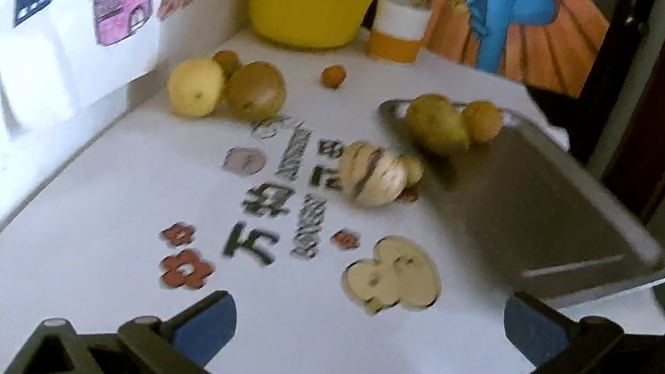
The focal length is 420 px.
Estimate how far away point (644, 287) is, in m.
0.274
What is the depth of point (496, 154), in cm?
42.9
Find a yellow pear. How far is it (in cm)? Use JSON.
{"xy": [194, 86], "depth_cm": 33.2}
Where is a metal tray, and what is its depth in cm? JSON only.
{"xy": [565, 208], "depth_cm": 36.6}
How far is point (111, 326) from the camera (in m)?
0.176
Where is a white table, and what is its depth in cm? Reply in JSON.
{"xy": [83, 230], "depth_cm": 21.8}
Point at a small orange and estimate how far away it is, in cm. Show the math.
Pixel: (482, 122)
Endpoints: (477, 101), (491, 140)
Size in the image = √((491 − 477)² + (140 − 101)²) = 41 px
Physical size ≈ 4.4 cm
Distance from the camera = focal length × physical size / size in the image = 420 × 4.4 / 41 = 45.1 cm
